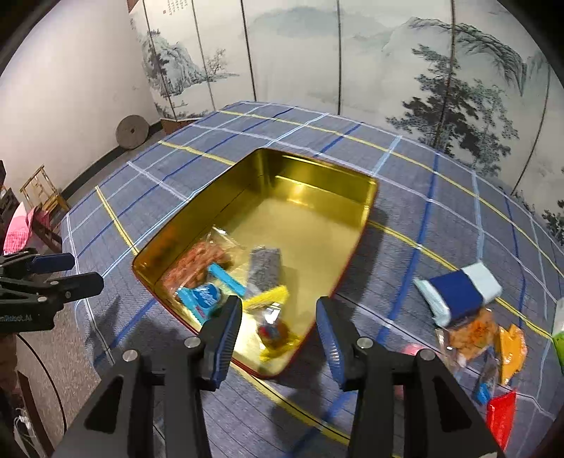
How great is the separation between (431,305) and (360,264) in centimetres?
8.9

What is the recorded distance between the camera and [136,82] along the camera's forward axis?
5.620ft

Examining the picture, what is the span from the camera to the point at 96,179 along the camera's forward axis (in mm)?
1895

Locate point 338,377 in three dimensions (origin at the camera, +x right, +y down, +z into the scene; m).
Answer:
(0.023, 0.051, 0.069)

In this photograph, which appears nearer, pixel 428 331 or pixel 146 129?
pixel 428 331

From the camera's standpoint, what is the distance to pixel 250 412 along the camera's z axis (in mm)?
136

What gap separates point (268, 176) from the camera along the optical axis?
1.044 ft

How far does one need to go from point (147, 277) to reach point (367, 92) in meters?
1.042

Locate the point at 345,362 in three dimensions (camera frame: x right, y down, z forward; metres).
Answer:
(0.025, 0.044, 0.070)

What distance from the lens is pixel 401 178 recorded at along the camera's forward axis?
30.9 cm

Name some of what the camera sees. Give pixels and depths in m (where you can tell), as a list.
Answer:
- tin (310, 183): 0.293 m
- orange packet (510, 348)
- red packet (500, 419)
- blue-and-white pack (458, 292): 0.160 m
- painted folding screen (352, 63)
- yellow-wrapped candy (273, 329): 0.147 m

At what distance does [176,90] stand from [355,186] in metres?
1.874

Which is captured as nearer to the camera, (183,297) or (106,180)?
(183,297)

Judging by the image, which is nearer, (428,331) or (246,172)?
(428,331)

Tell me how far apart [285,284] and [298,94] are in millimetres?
1100

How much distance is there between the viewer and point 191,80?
1.202 metres

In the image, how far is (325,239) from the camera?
0.242 metres

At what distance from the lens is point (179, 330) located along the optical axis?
0.186 meters
